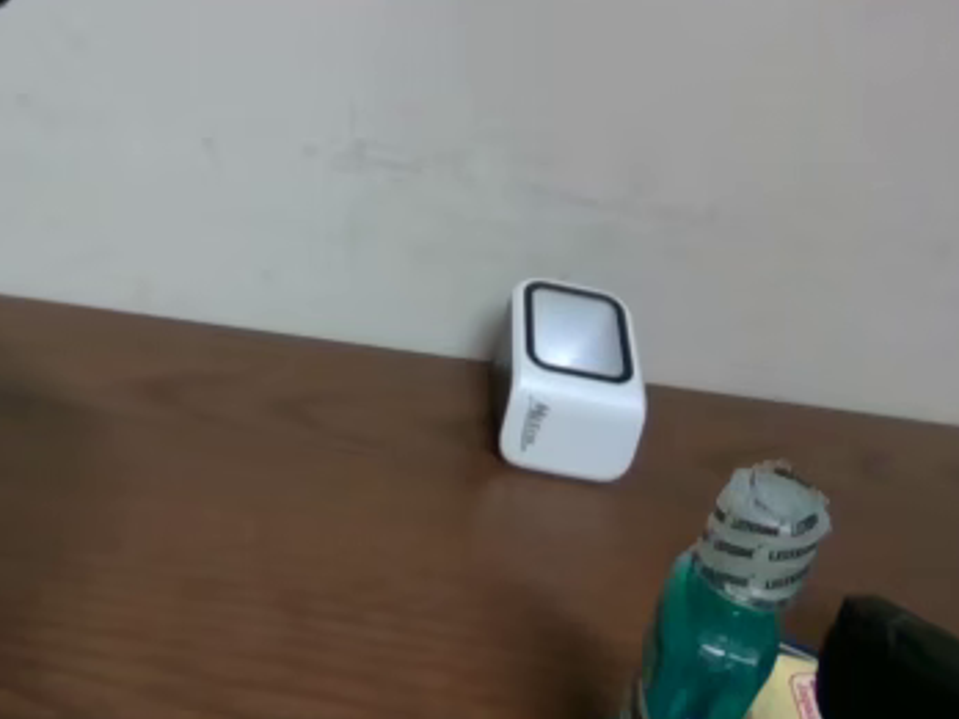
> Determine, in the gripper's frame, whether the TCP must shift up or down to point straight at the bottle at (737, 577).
down
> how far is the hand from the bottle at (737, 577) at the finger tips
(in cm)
21.6 centimetres
